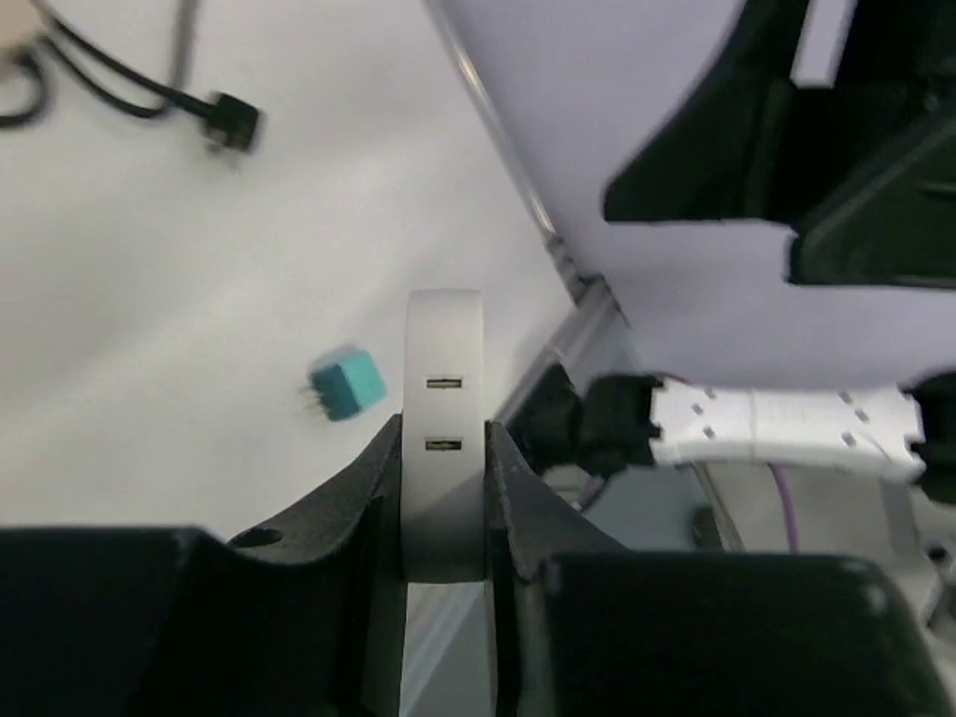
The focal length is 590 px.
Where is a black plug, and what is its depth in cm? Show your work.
Location: (230, 123)
Opposite edges: (204, 119), (257, 129)
Span in pixels = √((257 - 204)² + (129 - 119)²) = 54 px
True span ≈ 3.4 cm
Distance = focal length × true span / span in pixels = 590 × 3.4 / 54 = 37.1 cm
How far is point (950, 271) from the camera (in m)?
0.147
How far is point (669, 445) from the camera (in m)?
0.495
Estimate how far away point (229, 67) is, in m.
0.436
